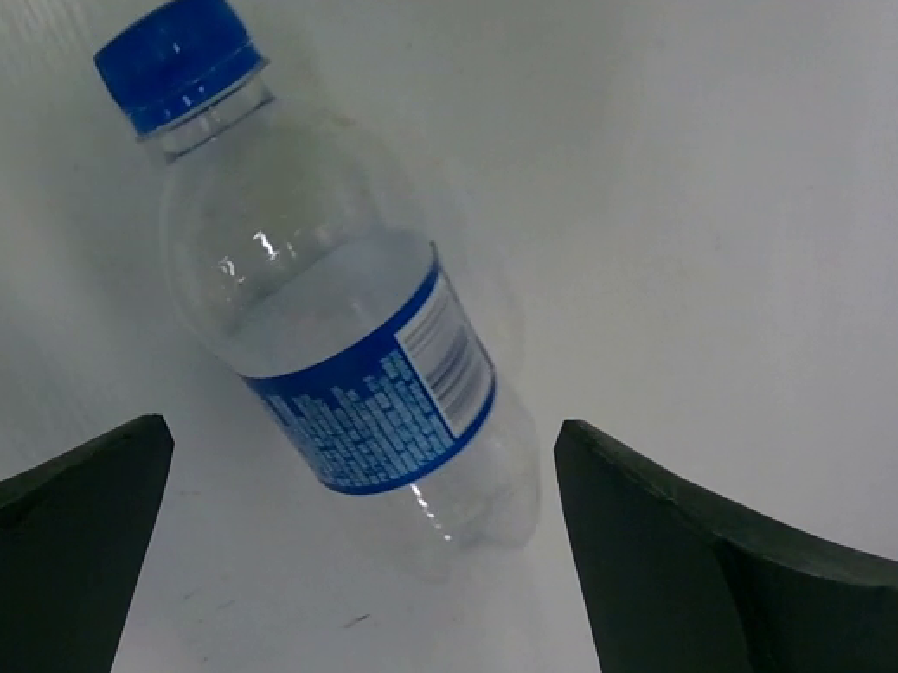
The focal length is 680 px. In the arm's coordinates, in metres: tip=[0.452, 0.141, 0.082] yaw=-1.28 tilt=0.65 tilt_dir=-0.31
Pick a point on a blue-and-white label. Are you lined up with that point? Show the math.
Blue-and-white label: pixel (379, 412)
Going straight down, the gripper lands at: (350, 423)
Error right in the image ≈ 0.007 m
Error up in the image ≈ 0.002 m
Image right, in the arm's axes = (cos(yaw), sin(yaw)) = (cos(-1.28), sin(-1.28)) = (0.287, -0.958)
Image up, in the arm's axes = (-sin(yaw), cos(yaw)) = (0.958, 0.287)
Move = error right * image right + error up * image up = 0.007 * (0.287, -0.958) + 0.002 * (0.958, 0.287) = (0.004, -0.006) m
Goal = tip + move = (0.452, 0.141) + (0.004, -0.006) = (0.456, 0.135) m
Distance to move = sqrt(0.004^2 + (-0.006)^2) = 0.007 m
Lined up (within 0.02 m)? 0.007 < 0.02, so yes
